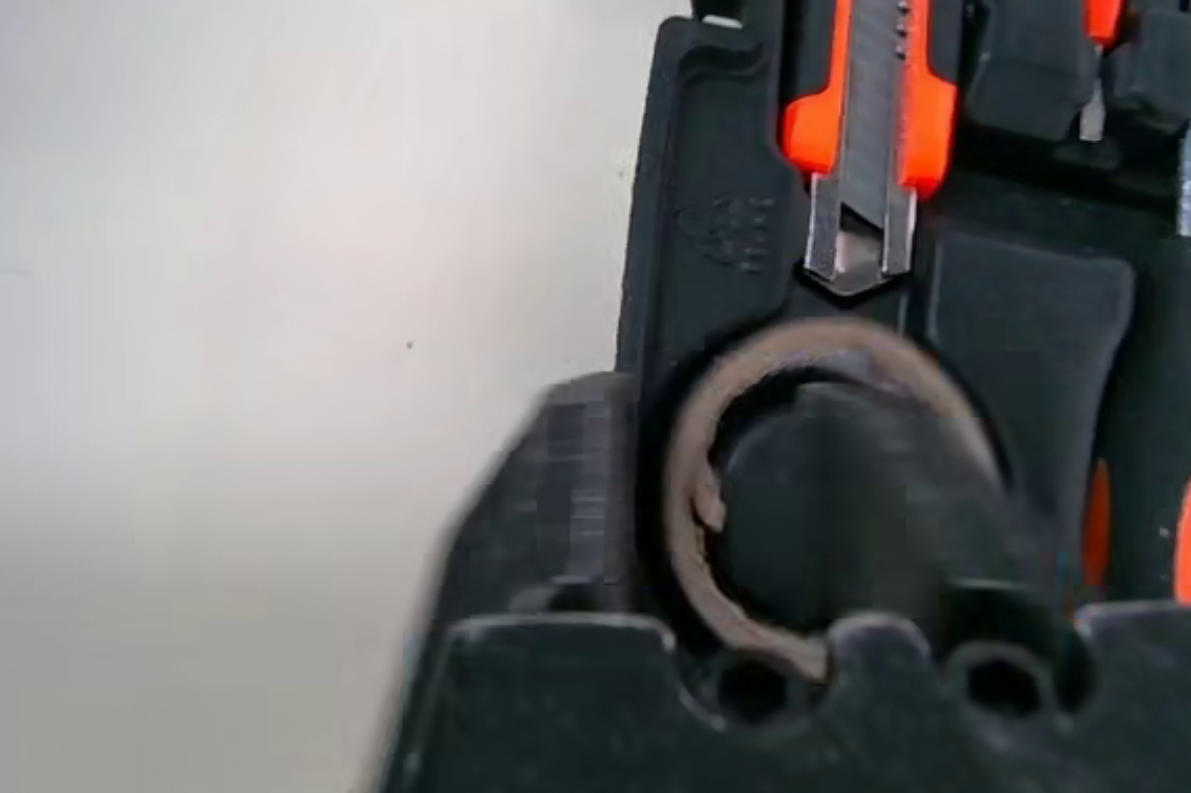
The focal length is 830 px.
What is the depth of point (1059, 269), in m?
0.144
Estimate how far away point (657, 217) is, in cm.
13.4
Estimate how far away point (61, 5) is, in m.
0.158
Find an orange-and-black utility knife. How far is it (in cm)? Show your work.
Location: (864, 59)
Endpoints: (799, 82), (954, 91)
Apparent size = √((954 - 799)² + (91 - 82)²) = 155 px
Physical size ≈ 2.8 cm
Depth = focal length × physical size / apparent size = 830 × 2.8 / 155 = 15.0 cm
